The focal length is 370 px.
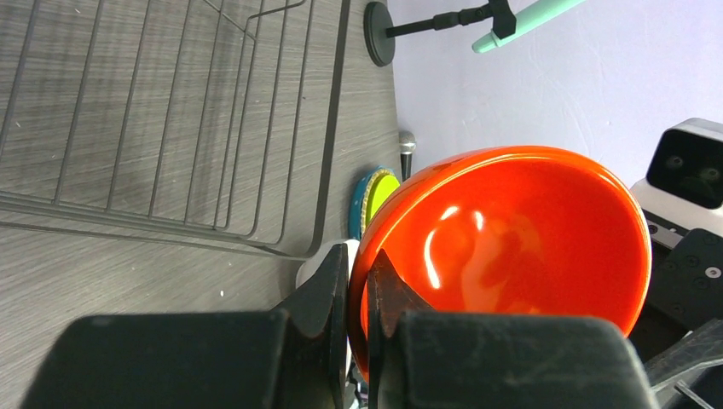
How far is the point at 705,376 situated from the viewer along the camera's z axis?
17.1 centimetres

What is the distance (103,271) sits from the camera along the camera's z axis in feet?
0.869

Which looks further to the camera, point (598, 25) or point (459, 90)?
point (459, 90)

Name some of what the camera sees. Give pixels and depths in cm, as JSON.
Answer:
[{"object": "orange bowl", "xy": [512, 239], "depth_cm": 16.0}]

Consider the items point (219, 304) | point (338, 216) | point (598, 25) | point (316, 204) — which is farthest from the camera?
point (598, 25)

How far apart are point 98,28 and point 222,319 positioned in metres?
0.316

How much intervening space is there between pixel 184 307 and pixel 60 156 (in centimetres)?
15.6

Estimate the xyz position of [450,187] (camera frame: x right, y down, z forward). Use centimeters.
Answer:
(3.6, -0.8, 14.8)

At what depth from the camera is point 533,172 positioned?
136 millimetres

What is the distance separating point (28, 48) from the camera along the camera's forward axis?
0.225m

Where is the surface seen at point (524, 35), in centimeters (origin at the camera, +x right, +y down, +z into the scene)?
(29.7, -31.0, 66.4)

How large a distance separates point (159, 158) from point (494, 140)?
62.8 centimetres

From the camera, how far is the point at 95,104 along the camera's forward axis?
0.848 feet

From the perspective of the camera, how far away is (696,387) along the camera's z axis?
170 millimetres

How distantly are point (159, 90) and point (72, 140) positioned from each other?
0.082m

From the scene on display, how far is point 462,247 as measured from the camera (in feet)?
0.538

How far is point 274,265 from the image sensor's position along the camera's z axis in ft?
1.420

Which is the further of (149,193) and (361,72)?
(361,72)
